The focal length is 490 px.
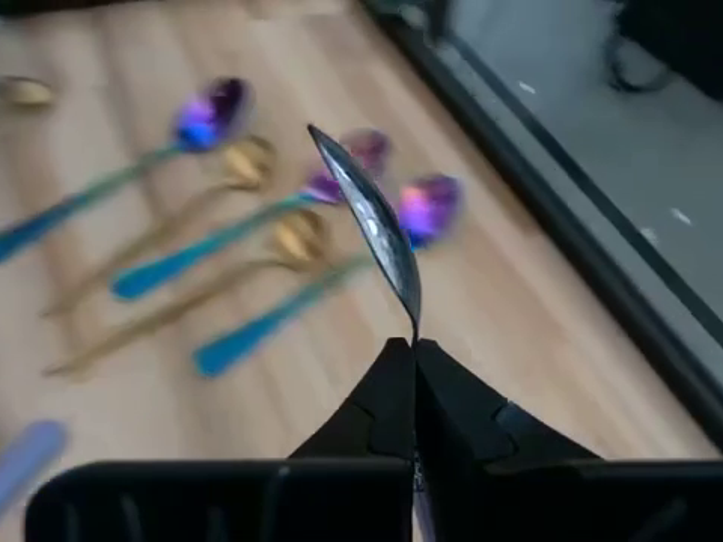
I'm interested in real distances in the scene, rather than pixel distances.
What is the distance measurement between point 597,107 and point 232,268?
181.0 cm

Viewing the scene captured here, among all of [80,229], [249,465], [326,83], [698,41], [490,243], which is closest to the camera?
[249,465]

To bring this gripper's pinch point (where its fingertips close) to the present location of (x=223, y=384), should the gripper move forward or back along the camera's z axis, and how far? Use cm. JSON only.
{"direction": "forward", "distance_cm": 16.4}

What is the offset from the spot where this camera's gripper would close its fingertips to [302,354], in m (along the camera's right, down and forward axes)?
(-0.048, 0.030, 0.180)

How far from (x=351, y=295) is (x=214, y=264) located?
8.9cm

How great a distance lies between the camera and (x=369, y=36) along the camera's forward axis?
462mm

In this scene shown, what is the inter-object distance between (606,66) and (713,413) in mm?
1969

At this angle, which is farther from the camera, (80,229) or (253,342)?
(80,229)

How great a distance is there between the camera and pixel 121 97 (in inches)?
14.90

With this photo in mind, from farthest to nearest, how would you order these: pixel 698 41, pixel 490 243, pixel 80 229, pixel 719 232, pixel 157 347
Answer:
pixel 698 41
pixel 719 232
pixel 490 243
pixel 80 229
pixel 157 347

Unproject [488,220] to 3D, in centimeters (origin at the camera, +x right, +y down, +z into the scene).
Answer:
(9.5, -3.8, 36.3)

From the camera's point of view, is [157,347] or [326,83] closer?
[157,347]

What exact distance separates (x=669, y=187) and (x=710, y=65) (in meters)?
0.537

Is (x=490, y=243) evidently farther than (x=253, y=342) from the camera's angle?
Yes

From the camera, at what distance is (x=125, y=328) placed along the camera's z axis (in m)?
0.282

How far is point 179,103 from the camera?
0.383m

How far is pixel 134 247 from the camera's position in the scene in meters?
0.310

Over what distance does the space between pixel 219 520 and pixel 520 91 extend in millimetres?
1906

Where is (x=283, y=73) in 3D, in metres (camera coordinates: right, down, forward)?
(-0.066, -0.169, 0.418)

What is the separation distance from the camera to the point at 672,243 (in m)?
1.447

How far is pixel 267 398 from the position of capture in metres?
0.273

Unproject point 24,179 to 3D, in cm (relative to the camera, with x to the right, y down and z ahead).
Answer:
(-22.4, -6.1, 32.7)

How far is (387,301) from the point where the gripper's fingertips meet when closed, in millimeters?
206

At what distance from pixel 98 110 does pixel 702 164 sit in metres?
1.912

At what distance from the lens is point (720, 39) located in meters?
1.652

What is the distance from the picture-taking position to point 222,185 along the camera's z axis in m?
0.346

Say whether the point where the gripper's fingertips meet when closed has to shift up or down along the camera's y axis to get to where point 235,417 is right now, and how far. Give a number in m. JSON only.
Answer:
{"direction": "down", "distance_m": 0.060}
